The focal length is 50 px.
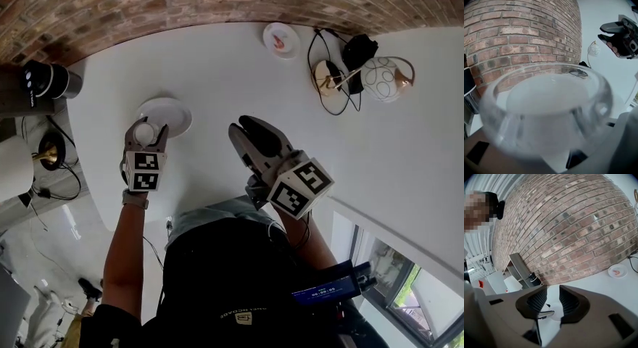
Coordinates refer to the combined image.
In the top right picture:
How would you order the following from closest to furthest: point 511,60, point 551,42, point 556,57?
1. point 511,60
2. point 551,42
3. point 556,57

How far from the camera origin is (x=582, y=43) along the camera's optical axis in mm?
655

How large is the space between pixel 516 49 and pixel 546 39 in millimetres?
228

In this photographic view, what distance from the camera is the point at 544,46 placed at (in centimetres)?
31.1

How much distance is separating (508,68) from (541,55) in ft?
0.77

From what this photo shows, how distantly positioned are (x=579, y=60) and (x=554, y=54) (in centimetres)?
65.8

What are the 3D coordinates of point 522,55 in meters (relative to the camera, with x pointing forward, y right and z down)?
(0.247, -0.167, -0.185)

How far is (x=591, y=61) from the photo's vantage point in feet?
2.14

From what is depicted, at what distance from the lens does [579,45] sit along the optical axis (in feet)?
2.10

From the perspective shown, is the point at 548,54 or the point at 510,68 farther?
the point at 548,54

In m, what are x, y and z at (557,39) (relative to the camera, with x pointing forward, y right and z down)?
(0.348, 0.055, -0.412)

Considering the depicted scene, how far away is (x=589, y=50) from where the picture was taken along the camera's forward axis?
36.9 centimetres

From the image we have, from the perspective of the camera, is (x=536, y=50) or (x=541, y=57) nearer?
(x=536, y=50)

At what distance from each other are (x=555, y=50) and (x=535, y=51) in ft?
0.64

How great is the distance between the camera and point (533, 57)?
0.979ft

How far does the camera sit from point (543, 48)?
31.5 cm

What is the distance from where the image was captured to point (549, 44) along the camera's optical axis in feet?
1.08
